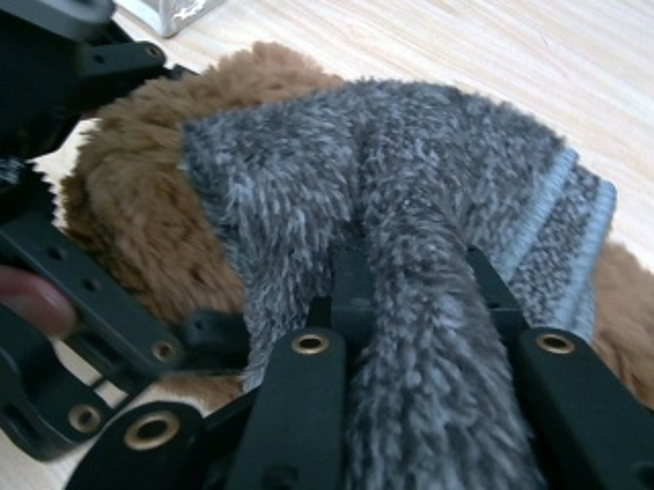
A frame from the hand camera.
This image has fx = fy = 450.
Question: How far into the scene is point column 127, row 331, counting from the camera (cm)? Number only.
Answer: 10.9

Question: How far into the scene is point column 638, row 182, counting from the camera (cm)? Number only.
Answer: 24.3

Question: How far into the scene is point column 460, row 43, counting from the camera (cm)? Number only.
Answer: 29.4

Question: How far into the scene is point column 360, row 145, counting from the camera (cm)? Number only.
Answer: 11.7

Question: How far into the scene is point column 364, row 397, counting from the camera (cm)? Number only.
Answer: 6.7

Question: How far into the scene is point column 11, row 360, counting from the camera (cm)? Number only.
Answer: 9.1

